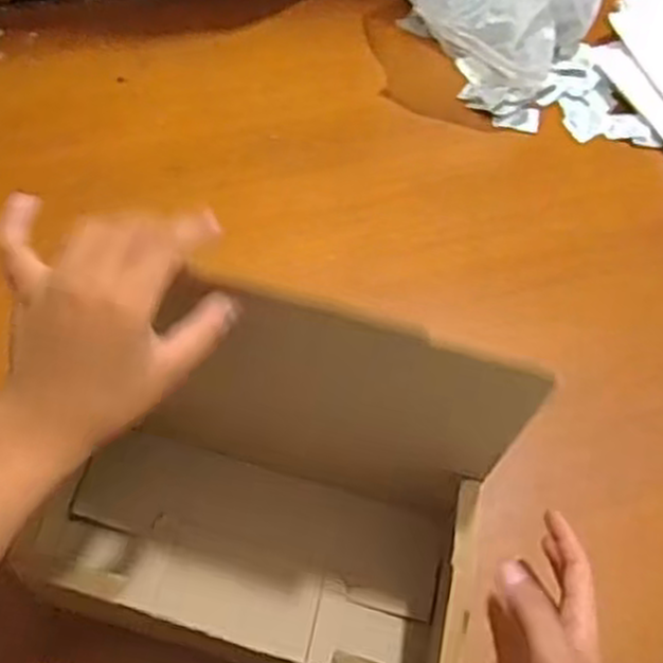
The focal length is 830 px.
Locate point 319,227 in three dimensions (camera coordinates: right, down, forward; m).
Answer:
(-0.013, -0.093, 0.743)

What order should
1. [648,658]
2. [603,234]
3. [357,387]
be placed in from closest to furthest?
[648,658] < [357,387] < [603,234]

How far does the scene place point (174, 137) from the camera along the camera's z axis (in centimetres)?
77.6

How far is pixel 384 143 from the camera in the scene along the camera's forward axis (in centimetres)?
78.5

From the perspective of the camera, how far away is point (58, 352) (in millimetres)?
383

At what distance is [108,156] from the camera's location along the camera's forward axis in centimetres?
75.6

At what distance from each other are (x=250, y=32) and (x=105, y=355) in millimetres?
560

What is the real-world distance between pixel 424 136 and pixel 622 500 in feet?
1.208

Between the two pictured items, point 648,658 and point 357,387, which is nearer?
point 648,658

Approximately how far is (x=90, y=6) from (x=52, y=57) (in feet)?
0.275

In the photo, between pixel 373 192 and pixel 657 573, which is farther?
pixel 373 192

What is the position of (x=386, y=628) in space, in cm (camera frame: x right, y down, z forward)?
(3.6, 20.3, 57.5)

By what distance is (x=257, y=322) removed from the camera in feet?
2.289

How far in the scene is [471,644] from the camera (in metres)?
0.579

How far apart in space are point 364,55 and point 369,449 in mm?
403

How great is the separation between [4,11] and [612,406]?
26.84 inches

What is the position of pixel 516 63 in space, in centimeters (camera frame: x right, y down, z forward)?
(16.3, -24.0, 76.3)

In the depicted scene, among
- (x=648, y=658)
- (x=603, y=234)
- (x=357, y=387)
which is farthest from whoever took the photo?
(x=603, y=234)

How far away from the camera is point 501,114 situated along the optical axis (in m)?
0.808

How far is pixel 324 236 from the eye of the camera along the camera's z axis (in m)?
0.738

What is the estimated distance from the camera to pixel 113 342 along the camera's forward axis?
15.03 inches

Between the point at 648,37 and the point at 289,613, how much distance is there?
65.9 cm
